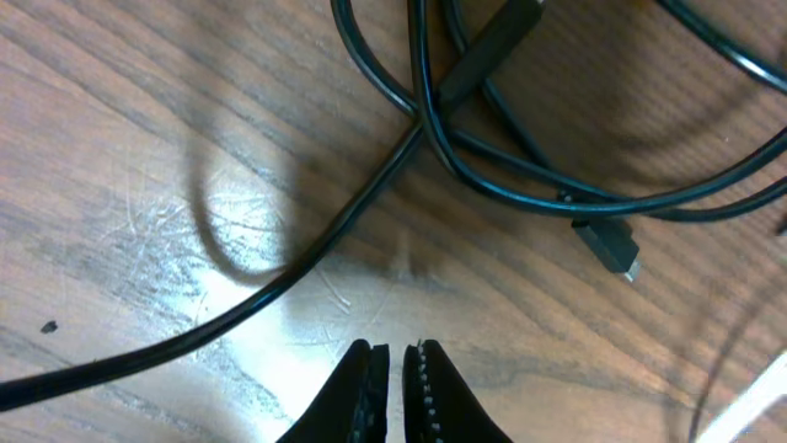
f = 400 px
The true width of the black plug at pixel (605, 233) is 1.4 cm.
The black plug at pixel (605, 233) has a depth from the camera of 11.8 cm.
